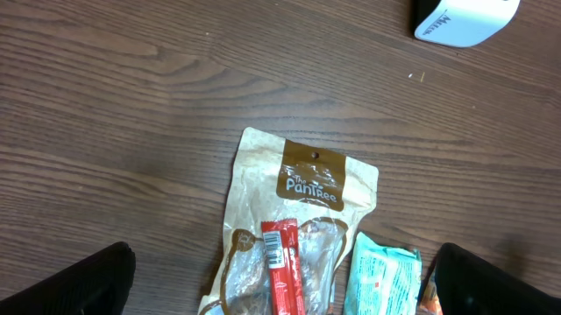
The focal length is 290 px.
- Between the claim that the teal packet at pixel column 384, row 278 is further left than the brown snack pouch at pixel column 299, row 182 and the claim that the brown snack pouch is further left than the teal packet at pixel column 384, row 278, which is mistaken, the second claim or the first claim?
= the first claim
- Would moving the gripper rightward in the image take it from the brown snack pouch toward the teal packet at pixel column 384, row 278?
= yes
